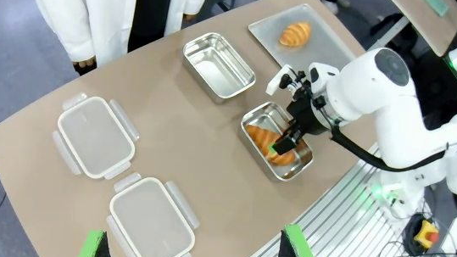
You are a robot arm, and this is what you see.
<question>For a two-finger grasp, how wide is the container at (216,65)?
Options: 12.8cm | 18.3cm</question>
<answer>18.3cm</answer>
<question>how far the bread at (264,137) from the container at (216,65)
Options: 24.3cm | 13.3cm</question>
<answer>24.3cm</answer>
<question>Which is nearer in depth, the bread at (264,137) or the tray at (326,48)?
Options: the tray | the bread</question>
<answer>the bread</answer>
